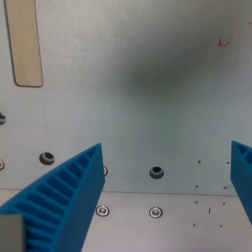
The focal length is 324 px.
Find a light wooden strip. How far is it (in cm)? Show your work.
Pixel: (24, 40)
Opposite edges: (9, 42), (38, 39)
Size in the image = sqrt((38 - 9)^2 + (42 - 39)^2) = 29 px
True size: about 3.0 cm
Distance from the camera = focal length * true size / size in the image = 324 * 3.0 / 29 = 33.5 cm
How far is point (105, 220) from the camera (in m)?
0.442
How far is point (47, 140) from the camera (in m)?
0.389
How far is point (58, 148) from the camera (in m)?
0.394
